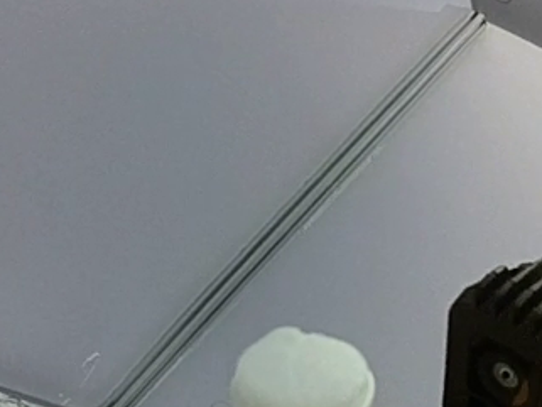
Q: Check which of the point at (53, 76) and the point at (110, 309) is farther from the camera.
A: point at (110, 309)
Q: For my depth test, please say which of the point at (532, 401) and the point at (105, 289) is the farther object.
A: point at (105, 289)
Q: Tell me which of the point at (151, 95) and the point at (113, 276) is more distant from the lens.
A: point at (113, 276)
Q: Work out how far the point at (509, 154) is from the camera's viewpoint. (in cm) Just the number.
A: 80.9
